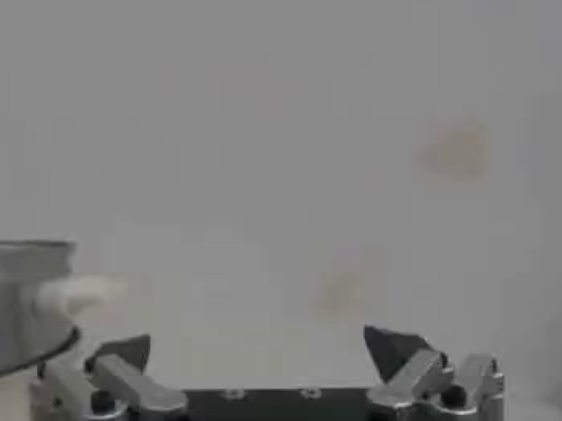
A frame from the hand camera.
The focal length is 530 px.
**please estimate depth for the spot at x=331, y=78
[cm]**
It's roughly 66.7 cm from the lens.

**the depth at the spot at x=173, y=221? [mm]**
Approximately 655 mm.

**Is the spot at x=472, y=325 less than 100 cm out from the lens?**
yes

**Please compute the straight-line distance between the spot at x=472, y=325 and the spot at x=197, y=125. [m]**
Approximately 0.426 m.

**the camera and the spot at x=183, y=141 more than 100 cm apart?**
no

